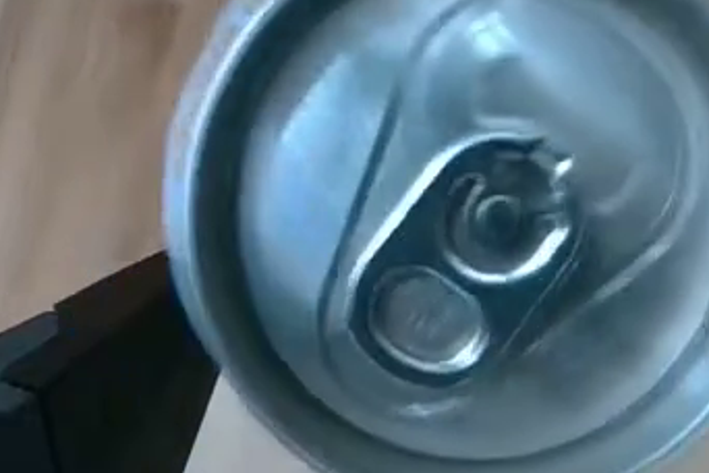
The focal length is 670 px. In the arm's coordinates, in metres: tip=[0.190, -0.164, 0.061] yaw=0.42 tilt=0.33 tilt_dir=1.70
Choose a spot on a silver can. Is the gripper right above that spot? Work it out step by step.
Silver can: pixel (477, 210)
Spot straight below the gripper: (473, 259)
Gap right in the image ≈ -0.006 m
Gap up in the image ≈ 0.013 m
Image right, in the arm's axes = (cos(yaw), sin(yaw)) = (cos(0.42), sin(0.42)) = (0.913, 0.408)
Image up, in the arm's axes = (-sin(yaw), cos(yaw)) = (-0.408, 0.913)
Move = gap right · image right + gap up · image up = -0.006 · (0.913, 0.408) + 0.013 · (-0.408, 0.913) = (-0.011, 0.009) m
Target = tip + move = (0.190, -0.164) + (-0.011, 0.009) = (0.179, -0.155) m
Distance to move = √((-0.011)² + 0.009²) = 0.014 m
Lined up (within 0.02 m)? 0.014 < 0.02, so yes
